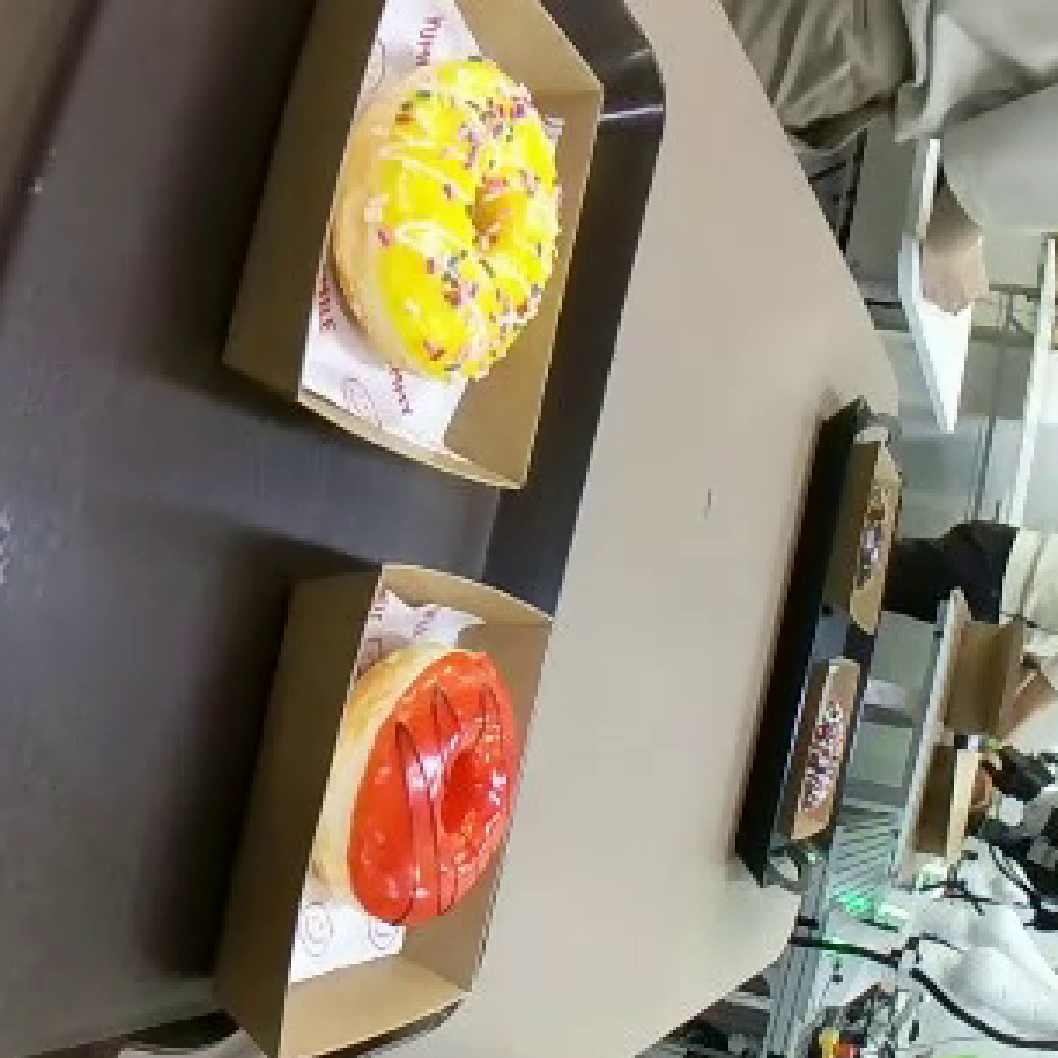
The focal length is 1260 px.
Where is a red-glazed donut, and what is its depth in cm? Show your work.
Location: (421, 789)
Endpoints: (392, 919), (451, 651)
Size in pixels = √((451 - 392)² + (919 - 651)²) = 274 px
True size ≈ 8.9 cm
Distance = focal length × true size / size in pixels = 1260 × 8.9 / 274 = 40.9 cm
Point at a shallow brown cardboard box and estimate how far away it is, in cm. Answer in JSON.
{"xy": [490, 438], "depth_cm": 40.7}
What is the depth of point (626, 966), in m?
0.775
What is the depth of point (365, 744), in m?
0.369
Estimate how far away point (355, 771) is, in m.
0.367
